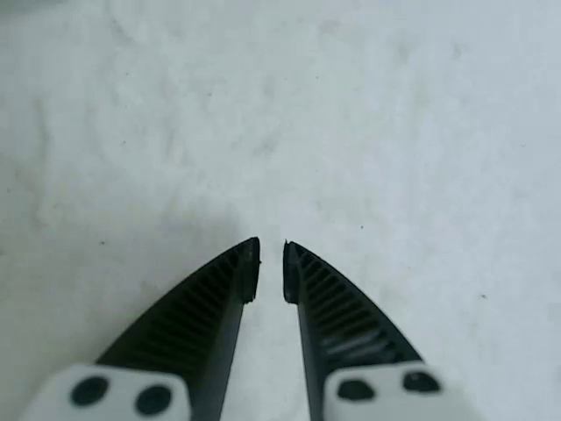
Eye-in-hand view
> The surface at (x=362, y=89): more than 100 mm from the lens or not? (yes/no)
yes
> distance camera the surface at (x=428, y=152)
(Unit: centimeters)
about 18.5 cm
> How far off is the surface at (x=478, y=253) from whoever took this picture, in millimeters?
about 182 mm
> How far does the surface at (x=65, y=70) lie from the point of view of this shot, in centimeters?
about 14.9 cm
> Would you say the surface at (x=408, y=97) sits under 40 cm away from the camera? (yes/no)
yes
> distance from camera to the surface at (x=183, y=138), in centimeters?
about 15.6 cm
